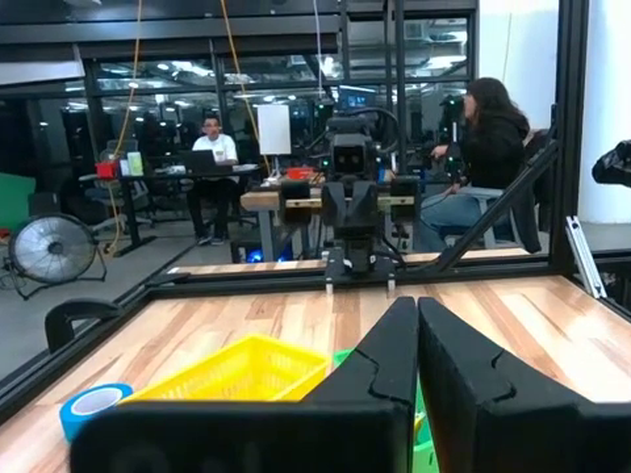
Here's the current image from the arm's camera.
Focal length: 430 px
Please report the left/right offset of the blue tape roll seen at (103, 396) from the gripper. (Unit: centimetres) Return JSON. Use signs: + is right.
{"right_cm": -28.3}
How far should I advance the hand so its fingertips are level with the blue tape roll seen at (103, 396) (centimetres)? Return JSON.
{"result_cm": 24.1}
